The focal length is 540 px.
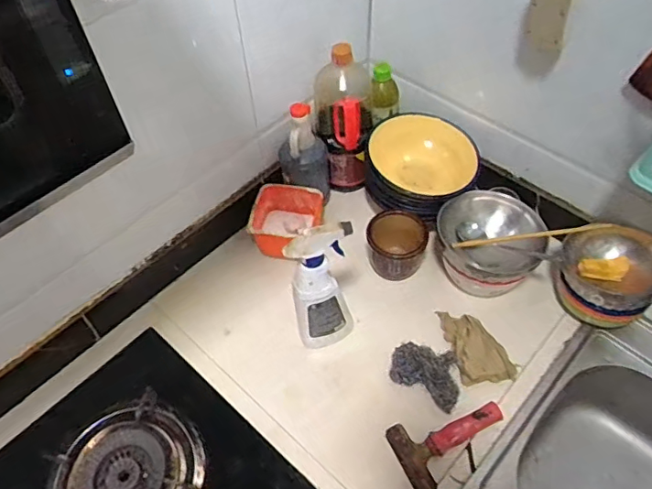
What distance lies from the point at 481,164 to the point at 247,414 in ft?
1.978

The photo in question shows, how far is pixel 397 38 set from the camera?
3.192 ft

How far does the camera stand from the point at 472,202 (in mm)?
877

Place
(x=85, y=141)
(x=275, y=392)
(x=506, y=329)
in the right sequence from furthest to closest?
(x=506, y=329), (x=275, y=392), (x=85, y=141)

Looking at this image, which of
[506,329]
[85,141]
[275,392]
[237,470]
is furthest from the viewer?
[506,329]

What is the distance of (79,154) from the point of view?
0.582 meters

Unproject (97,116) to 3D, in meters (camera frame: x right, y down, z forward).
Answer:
(-0.246, -0.138, 0.584)

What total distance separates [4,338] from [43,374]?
0.080 m

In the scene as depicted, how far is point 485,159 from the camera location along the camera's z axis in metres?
0.986

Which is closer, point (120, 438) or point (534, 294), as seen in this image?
point (120, 438)

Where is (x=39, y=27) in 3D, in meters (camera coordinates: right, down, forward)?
(-0.262, -0.198, 0.497)

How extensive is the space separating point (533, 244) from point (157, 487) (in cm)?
64.6

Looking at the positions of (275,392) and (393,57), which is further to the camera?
(393,57)

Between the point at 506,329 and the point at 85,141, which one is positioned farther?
the point at 506,329

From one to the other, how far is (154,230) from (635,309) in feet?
2.489

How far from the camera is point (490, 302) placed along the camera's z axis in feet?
3.013

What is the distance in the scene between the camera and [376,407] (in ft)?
2.613

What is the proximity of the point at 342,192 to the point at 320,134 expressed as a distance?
0.420 ft

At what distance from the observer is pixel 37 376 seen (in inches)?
32.44

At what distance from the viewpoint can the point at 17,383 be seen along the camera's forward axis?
0.808 meters

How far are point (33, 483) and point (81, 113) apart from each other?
523 mm

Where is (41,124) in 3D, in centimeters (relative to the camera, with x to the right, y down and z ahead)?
(-28.3, -12.0, 54.1)

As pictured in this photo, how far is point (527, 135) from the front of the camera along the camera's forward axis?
88.8 cm
